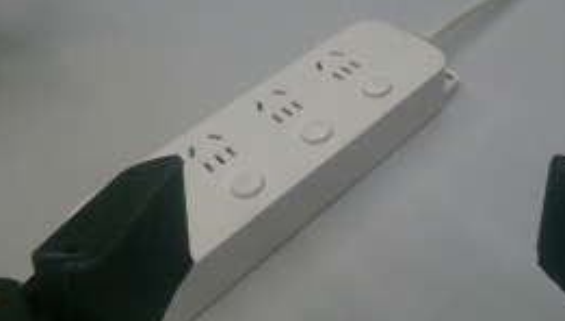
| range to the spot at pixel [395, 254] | 21.2 cm |
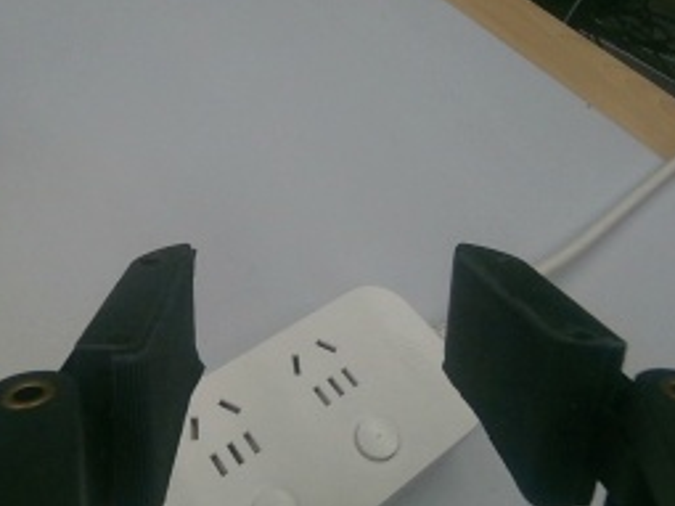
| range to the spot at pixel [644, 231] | 32.8 cm |
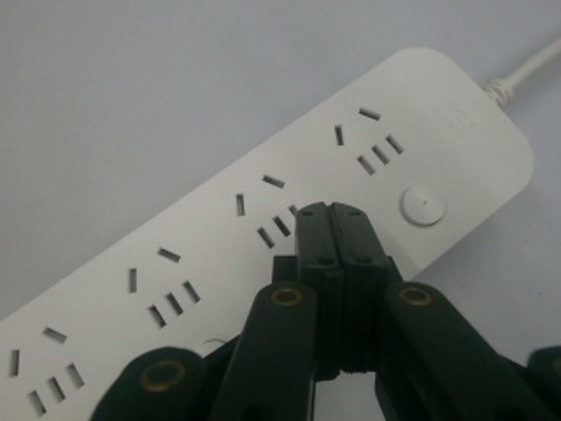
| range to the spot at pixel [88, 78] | 17.9 cm |
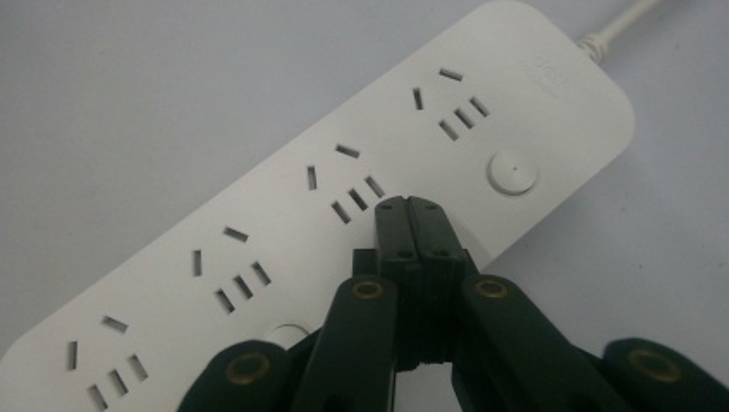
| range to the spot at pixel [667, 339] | 13.1 cm |
